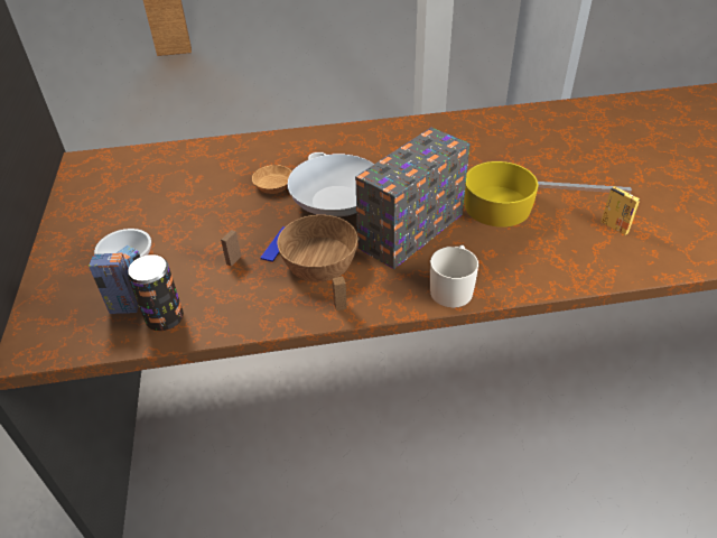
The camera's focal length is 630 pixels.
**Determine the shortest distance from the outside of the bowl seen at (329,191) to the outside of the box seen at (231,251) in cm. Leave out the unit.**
14.7

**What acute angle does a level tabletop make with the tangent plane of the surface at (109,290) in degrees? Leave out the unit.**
90

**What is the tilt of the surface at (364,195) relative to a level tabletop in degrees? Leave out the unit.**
90

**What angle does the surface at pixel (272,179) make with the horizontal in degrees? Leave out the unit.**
1

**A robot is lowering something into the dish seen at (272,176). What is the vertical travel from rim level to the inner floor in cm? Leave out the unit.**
1.7

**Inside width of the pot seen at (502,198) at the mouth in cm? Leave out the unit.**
13.8

